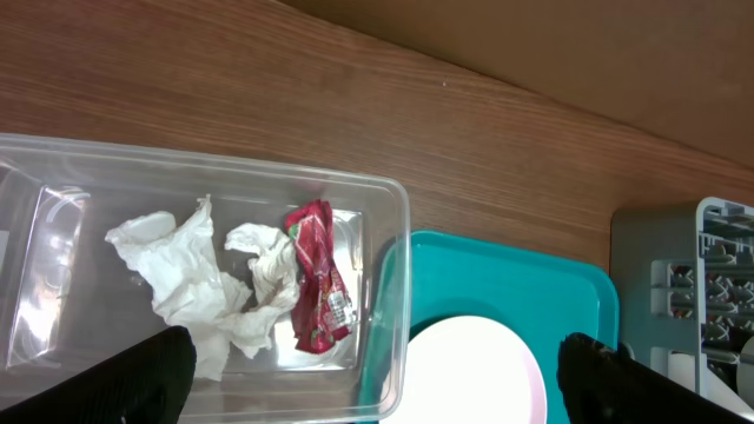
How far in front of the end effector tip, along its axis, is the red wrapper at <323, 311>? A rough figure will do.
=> 0.20 metres along the approach axis.
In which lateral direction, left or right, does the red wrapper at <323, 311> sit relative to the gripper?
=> Looks like left.
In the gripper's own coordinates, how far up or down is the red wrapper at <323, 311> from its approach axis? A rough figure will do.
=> Go 0.16 metres down.
